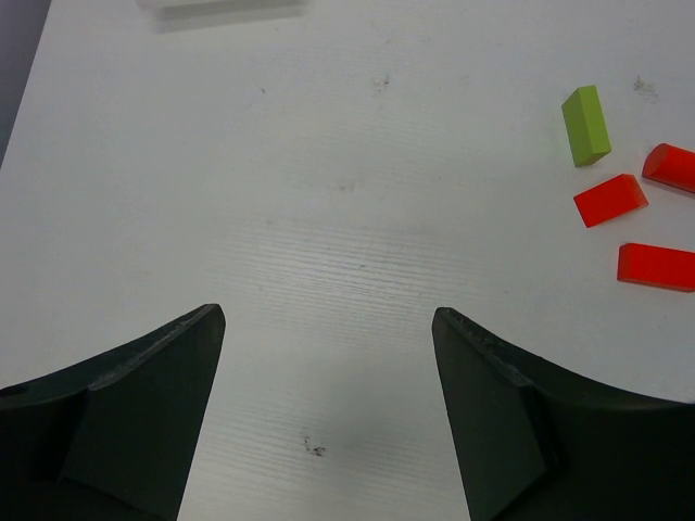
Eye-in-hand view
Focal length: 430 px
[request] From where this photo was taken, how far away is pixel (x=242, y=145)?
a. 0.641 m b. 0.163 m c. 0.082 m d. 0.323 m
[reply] d
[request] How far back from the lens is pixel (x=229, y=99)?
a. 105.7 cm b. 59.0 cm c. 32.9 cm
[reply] c
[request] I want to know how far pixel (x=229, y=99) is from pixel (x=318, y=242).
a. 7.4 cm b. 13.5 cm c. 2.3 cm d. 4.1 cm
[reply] b
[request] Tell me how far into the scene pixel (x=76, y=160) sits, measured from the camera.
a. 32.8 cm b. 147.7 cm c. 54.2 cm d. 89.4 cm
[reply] a
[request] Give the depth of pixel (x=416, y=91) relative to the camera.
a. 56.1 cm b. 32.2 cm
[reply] b
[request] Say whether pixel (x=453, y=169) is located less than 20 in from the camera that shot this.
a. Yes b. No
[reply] a
